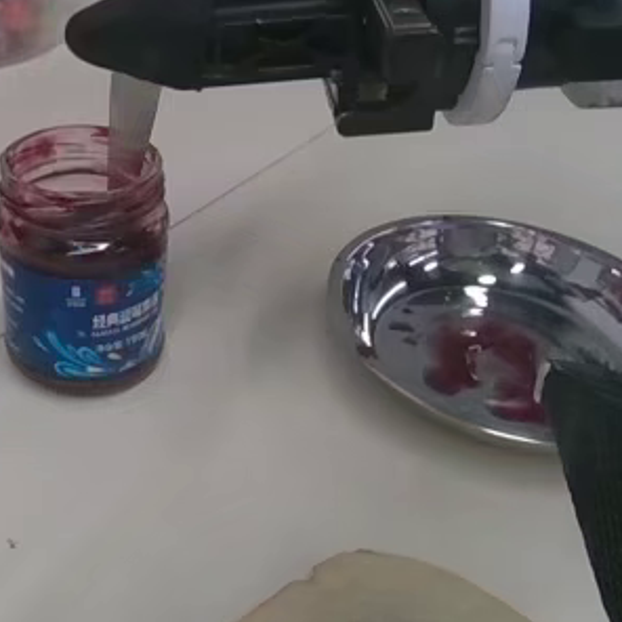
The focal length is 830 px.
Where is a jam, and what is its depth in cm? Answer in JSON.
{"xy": [80, 217], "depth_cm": 25.3}
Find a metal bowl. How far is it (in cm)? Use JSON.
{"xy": [459, 307], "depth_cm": 34.3}
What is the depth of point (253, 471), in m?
0.270
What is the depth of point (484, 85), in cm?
21.1
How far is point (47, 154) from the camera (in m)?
0.276
